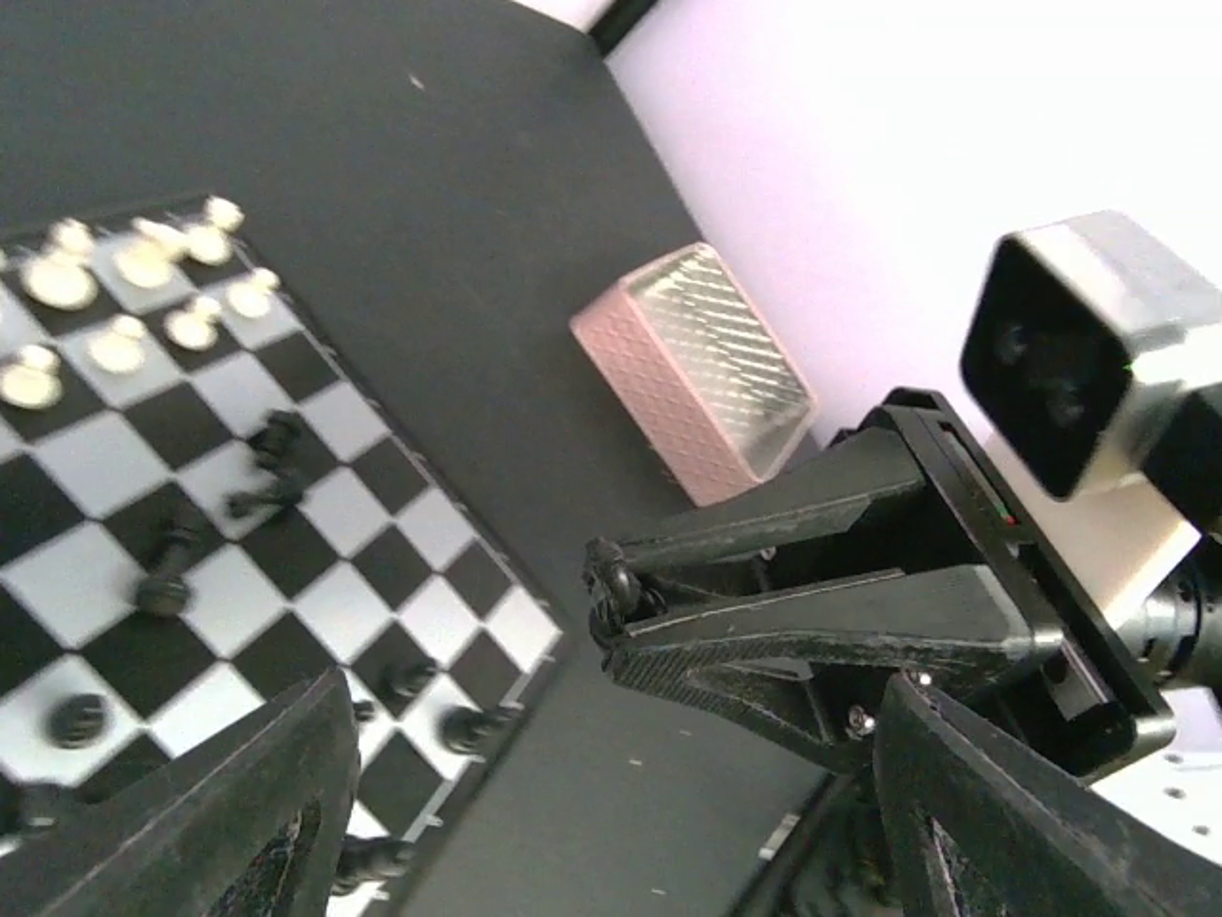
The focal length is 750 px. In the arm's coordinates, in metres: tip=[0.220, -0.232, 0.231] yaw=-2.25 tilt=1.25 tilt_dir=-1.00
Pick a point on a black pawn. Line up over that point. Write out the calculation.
Black pawn: at (79, 721)
Where the gripper would land: (136, 897)
Error right in the picture ≈ -0.033 m
Error up in the picture ≈ 0.041 m
Picture right, in the arm's axes = (cos(yaw), sin(yaw)) = (cos(-2.25), sin(-2.25)) = (-0.628, -0.778)
Picture up, in the arm's axes = (-sin(yaw), cos(yaw)) = (0.778, -0.628)
Move = error right × picture right + error up × picture up = -0.033 × (-0.628, -0.778) + 0.041 × (0.778, -0.628) = (0.053, 0.000) m
Target = tip + move = (0.220, -0.232) + (0.053, 0.000) = (0.273, -0.232) m
Length of the move = √(0.053² + 0.000²) = 0.053 m
Lined up to begin with (within 0.02 m)? 0.053 ≥ 0.02, so no
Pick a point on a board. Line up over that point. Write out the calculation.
Board: at (375, 574)
Where the gripper would land: (136, 897)
Error right in the picture ≈ 0.048 m
Error up in the picture ≈ 0.126 m
Picture right, in the arm's axes = (cos(yaw), sin(yaw)) = (cos(-2.25), sin(-2.25)) = (-0.628, -0.778)
Picture up, in the arm's axes = (-sin(yaw), cos(yaw)) = (0.778, -0.628)
Move = error right × picture right + error up × picture up = 0.048 × (-0.628, -0.778) + 0.126 × (0.778, -0.628) = (0.068, -0.116) m
Target = tip + move = (0.220, -0.232) + (0.068, -0.116) = (0.288, -0.348) m
Length of the move = √(0.068² + (-0.116)²) = 0.134 m
Lined up to begin with (within 0.02 m)? 0.134 ≥ 0.02, so no
